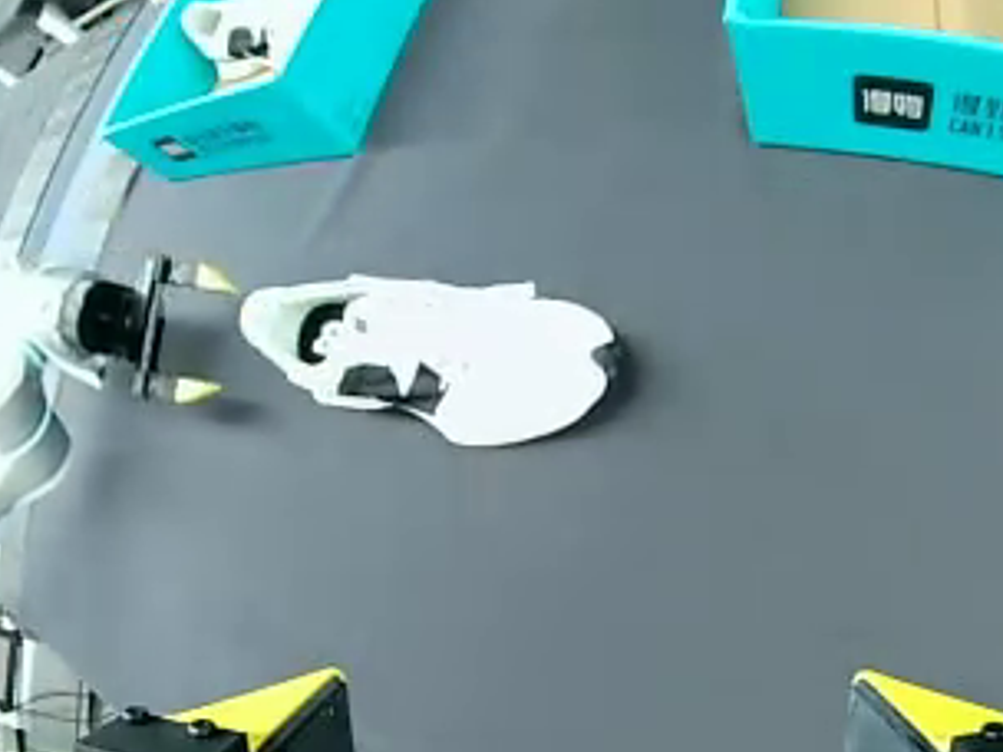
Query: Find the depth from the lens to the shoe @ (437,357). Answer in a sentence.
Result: Seen from the camera, the shoe @ (437,357) lies at a depth of 18.7 inches.
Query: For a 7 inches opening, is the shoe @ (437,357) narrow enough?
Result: Yes.
